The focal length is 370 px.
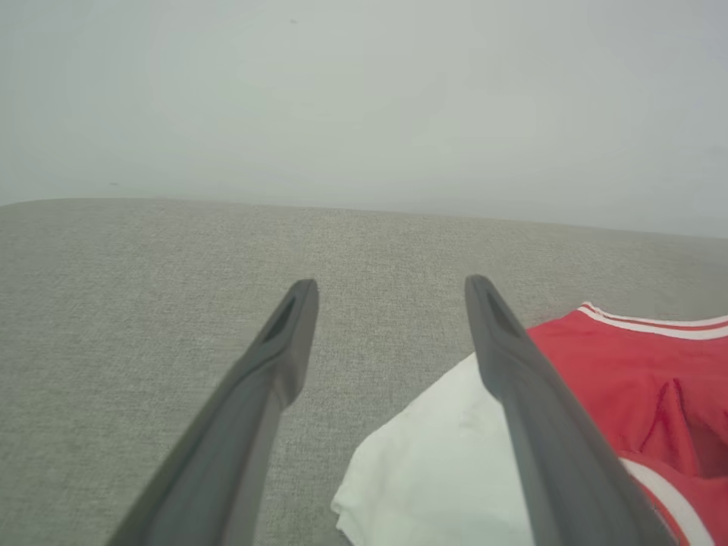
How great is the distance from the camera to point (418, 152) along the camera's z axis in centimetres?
52.4

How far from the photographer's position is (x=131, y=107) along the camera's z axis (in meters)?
0.505

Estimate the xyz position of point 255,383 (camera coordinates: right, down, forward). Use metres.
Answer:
(-0.020, 0.021, 0.074)

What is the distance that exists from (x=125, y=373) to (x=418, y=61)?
44.6cm

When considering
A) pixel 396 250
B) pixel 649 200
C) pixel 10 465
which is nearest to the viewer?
pixel 10 465

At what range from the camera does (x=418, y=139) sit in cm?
51.2

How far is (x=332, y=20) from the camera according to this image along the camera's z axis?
43.3 centimetres

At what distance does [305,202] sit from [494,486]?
48.1cm

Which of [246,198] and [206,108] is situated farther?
[246,198]

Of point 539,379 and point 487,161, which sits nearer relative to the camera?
point 539,379

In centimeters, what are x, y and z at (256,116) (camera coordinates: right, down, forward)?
(-14.2, -20.8, 50.4)

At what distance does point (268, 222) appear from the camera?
1.238 feet

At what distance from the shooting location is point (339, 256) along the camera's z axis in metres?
0.322

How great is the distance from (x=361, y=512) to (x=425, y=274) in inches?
7.11

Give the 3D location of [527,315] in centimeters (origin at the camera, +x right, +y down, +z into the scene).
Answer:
(12.1, 3.2, 26.5)

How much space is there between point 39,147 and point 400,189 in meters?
0.506

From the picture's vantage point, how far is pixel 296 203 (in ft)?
1.903

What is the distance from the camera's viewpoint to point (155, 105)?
502 millimetres

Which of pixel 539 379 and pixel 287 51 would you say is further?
pixel 287 51

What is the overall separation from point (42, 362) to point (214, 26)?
0.404 meters

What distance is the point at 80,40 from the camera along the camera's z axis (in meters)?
0.458

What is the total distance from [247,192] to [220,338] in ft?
1.230

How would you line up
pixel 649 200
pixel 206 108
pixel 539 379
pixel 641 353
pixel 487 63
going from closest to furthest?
1. pixel 539 379
2. pixel 641 353
3. pixel 487 63
4. pixel 206 108
5. pixel 649 200
